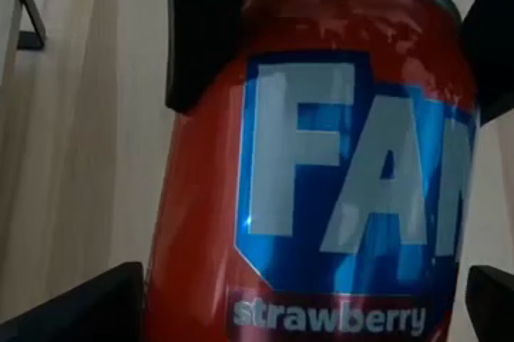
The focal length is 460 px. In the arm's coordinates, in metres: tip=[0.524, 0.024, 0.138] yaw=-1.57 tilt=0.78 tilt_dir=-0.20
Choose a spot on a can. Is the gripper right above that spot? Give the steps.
Can: at (303, 277)
Where the gripper would land: (319, 290)
Error right in the picture: about -0.013 m
Error up in the picture: about -0.008 m (measured parallel to the ground, though from here the point appears above the landing spot)
Picture right, in the arm's axes = (cos(yaw), sin(yaw)) = (cos(-1.57), sin(-1.57)) = (0.001, -1.000)
Picture up, in the arm's axes = (-sin(yaw), cos(yaw)) = (1.000, 0.001)
Move = error right * picture right + error up * picture up = -0.013 * (0.001, -1.000) + (-0.008) * (1.000, 0.001) = (-0.008, 0.013) m
Goal = tip + move = (0.524, 0.024) + (-0.008, 0.013) = (0.516, 0.037) m
Distance to move = sqrt((-0.008)^2 + 0.013^2) = 0.015 m
Lined up (within 0.02 m)? 0.015 < 0.02, so yes
